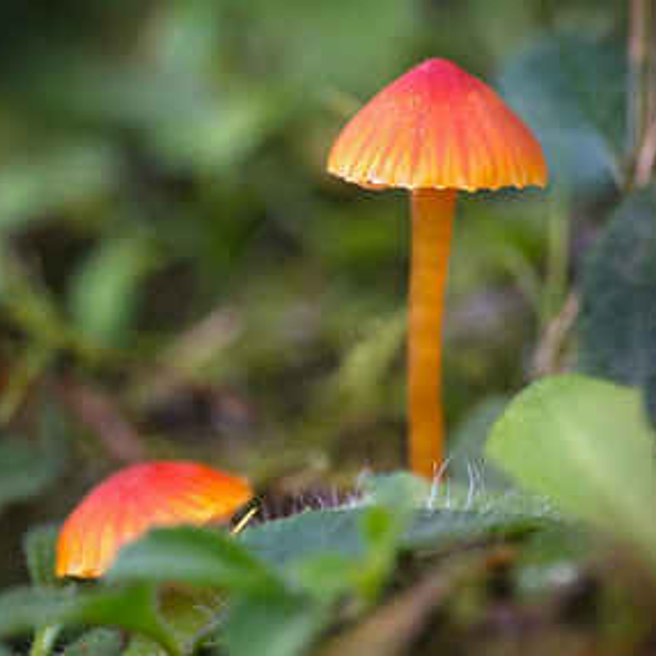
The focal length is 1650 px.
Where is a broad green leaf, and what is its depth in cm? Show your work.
Pixel: (416, 533)
Endpoints: (239, 540), (551, 512)
Size in the image = √((551 - 239)² + (540 - 512)²) = 313 px
Physical size ≈ 2.9 cm
Depth = focal length · physical size / size in the image = 1650 · 2.9 / 313 = 15.3 cm
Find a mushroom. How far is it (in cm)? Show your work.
Pixel: (434, 166)
Endpoints: (420, 473), (439, 60)
Size in the image = √((439 - 420)² + (473 - 60)²) = 413 px
Physical size ≈ 4.2 cm
Depth = focal length · physical size / size in the image = 1650 · 4.2 / 413 = 16.8 cm
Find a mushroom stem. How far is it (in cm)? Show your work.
Pixel: (427, 324)
Endpoints: (423, 475), (432, 189)
Size in the image = √((432 - 423)² + (475 - 189)²) = 286 px
Physical size ≈ 3.2 cm
Depth = focal length · physical size / size in the image = 1650 · 3.2 / 286 = 18.5 cm
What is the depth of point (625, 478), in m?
0.141
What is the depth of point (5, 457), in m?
0.229
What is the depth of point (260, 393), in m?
0.268
